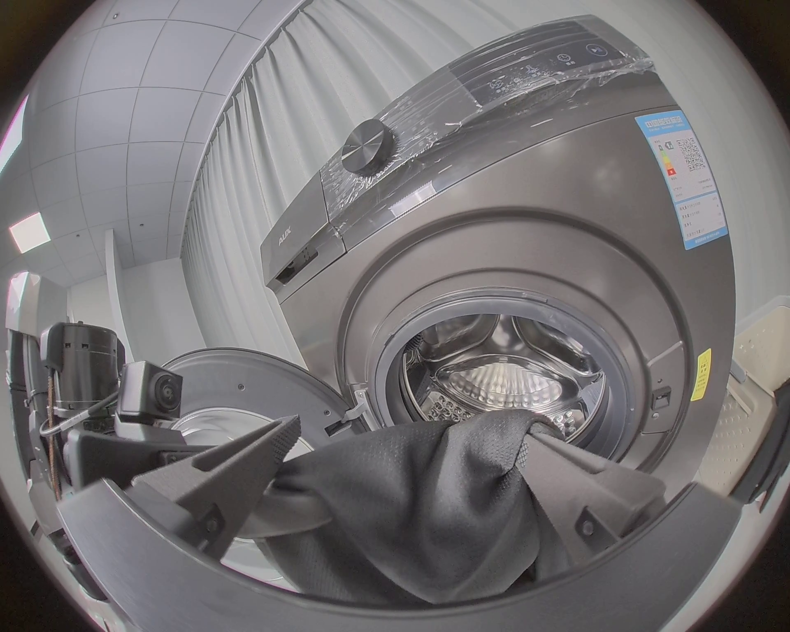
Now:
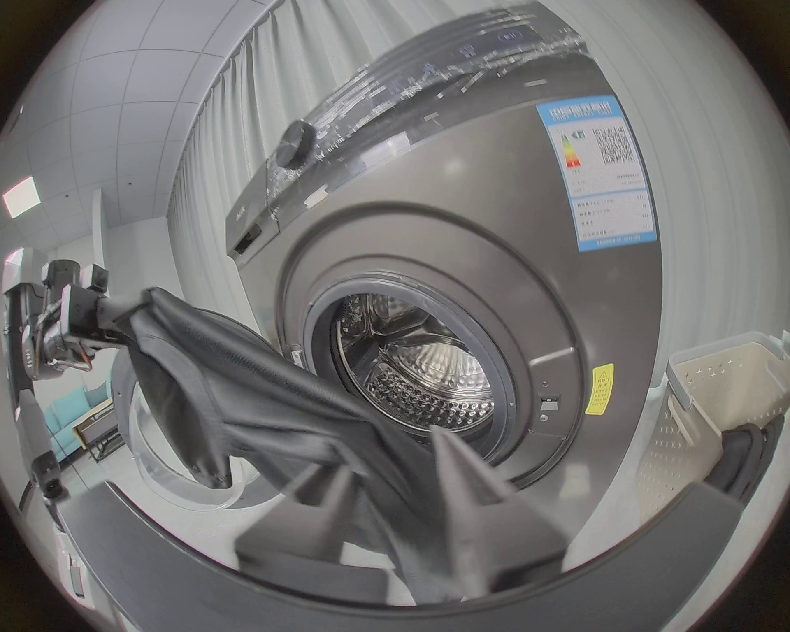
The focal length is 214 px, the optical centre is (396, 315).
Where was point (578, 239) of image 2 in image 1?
[684, 239]
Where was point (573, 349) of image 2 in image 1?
[682, 342]
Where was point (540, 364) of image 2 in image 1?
[657, 362]
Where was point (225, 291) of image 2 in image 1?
[246, 328]
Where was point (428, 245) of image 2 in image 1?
[551, 253]
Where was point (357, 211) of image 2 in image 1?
[463, 219]
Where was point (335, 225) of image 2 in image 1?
[428, 237]
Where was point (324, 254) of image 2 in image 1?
[409, 273]
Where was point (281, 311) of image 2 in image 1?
[341, 345]
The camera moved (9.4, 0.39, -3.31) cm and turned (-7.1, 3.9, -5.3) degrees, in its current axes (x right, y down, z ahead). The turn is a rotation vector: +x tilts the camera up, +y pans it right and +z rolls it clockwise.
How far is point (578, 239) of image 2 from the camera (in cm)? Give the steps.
Same point in image 1: (684, 239)
Lens distortion: too large to triangulate
Depth by eye: about 11.6 cm
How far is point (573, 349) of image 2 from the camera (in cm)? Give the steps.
Same point in image 1: (682, 342)
Lens distortion: too large to triangulate
Depth by eye: about 14.4 cm
